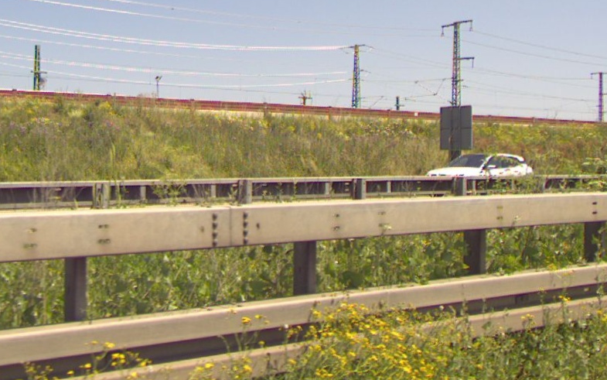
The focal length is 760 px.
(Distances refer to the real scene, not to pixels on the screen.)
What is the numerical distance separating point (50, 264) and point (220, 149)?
29104mm

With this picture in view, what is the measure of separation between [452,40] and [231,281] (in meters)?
71.9

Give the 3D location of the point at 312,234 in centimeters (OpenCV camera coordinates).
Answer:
(3, 22, 398)

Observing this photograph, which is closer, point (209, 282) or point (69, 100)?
point (209, 282)

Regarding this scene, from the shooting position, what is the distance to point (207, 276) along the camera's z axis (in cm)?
453

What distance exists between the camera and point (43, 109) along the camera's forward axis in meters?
32.6

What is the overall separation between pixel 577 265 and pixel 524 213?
1.33 feet

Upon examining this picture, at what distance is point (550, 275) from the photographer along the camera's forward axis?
16.1ft

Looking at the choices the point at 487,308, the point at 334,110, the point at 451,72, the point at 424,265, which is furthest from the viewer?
the point at 451,72

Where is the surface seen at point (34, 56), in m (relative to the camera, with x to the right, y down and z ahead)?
(-23.06, -10.94, 62.37)

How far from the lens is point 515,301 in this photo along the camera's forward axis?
4727 mm

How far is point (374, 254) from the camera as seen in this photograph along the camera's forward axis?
178 inches

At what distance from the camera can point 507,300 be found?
15.5 feet

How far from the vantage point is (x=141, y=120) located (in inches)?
1397

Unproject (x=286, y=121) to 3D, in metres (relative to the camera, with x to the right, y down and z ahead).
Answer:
(-0.96, -3.50, 40.59)

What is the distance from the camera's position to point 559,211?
5376mm

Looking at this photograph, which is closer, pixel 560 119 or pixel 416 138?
pixel 416 138

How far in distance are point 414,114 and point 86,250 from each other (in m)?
46.9

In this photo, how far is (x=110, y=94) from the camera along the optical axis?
3568cm

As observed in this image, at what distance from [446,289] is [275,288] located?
2.98ft

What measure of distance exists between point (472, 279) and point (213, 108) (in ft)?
116

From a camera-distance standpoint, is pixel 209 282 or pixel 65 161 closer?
pixel 209 282

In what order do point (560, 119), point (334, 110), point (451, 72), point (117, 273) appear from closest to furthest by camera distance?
point (117, 273), point (334, 110), point (560, 119), point (451, 72)
